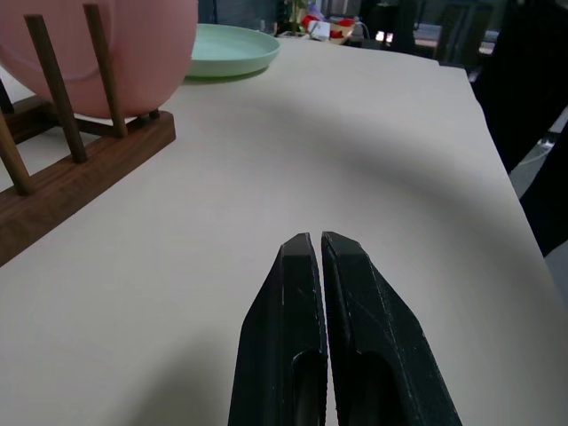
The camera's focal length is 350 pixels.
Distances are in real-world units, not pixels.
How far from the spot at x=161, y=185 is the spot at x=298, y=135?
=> 5.1 inches.
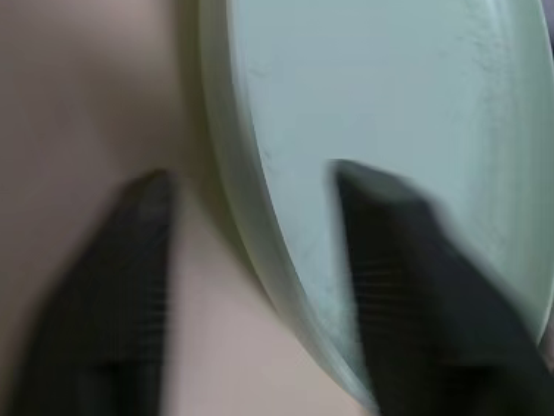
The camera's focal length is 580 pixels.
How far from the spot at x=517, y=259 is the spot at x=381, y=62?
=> 4.0 inches.
